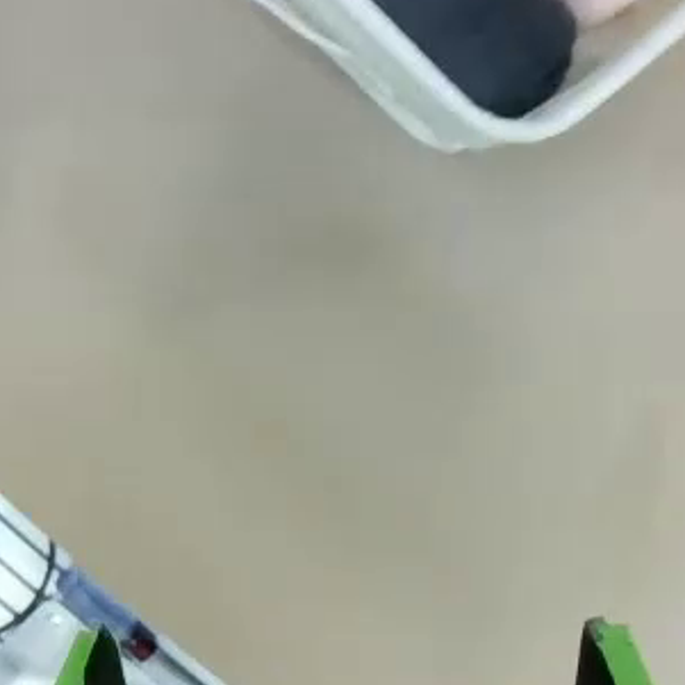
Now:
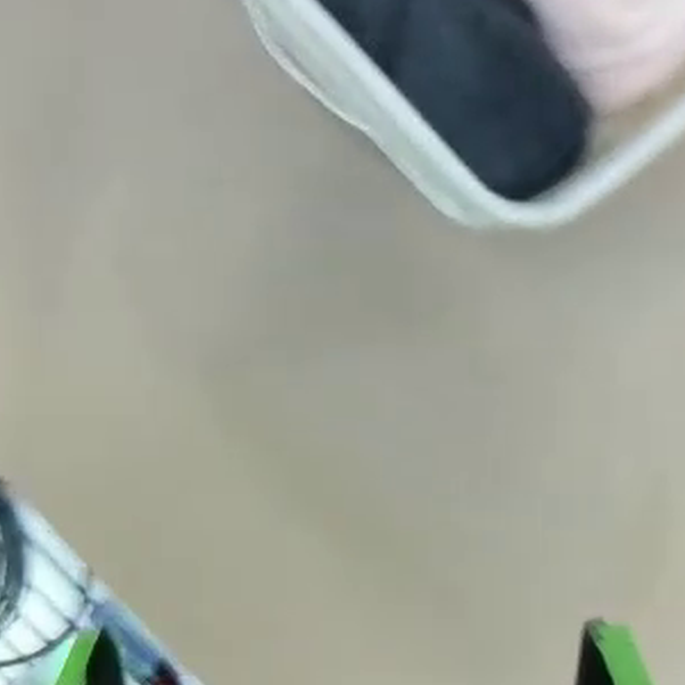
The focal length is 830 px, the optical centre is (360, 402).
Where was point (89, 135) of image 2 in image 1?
[28, 76]
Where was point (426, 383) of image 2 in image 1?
[404, 320]
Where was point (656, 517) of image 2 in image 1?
[649, 449]
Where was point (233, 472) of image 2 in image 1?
[203, 426]
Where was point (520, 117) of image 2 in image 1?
[500, 30]
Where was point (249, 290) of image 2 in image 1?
[209, 231]
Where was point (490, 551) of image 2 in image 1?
[479, 493]
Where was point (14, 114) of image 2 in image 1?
out of view
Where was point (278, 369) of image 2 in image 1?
[245, 314]
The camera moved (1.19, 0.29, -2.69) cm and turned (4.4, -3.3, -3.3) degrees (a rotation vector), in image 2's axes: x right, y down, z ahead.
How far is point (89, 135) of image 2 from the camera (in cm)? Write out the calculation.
In image 1: (28, 76)
Lens distortion: too large to triangulate
Depth ~ 39.8 cm
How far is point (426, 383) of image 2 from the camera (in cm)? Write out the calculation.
In image 1: (404, 320)
Lens distortion: small
With the camera's turn undone = (404, 320) rotated by (-4.4, 3.3, 3.3) degrees = (455, 388)
Shift in x = 455 - 426 = 29 px
Pixels from centre = 455 - 360 = 95 px
Depth = (focal length * move right - pixels from centre * move ahead) / shift = (830 * 1.19 - 95 * (-2.69)) / 29 = (987.7 - (-255.55)) / 29 = 1243.25 / 29 = 42.9 cm
